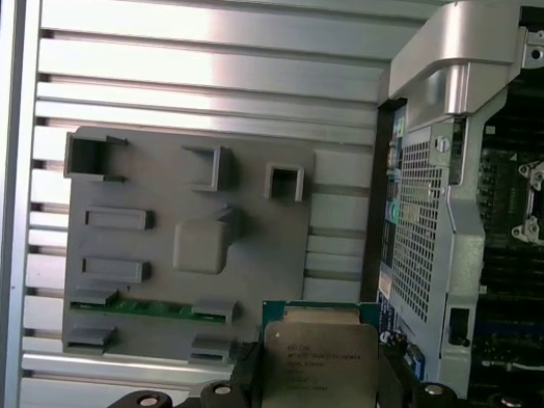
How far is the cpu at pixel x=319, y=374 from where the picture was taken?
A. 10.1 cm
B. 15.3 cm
B
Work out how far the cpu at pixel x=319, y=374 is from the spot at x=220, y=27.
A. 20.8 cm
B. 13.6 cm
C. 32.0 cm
C
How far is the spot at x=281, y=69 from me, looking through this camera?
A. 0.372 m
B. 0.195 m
A
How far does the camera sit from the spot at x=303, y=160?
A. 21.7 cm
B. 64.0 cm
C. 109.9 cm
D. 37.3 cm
D
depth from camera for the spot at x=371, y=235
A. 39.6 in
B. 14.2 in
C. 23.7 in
B
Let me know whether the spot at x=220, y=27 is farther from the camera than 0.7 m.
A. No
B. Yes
A
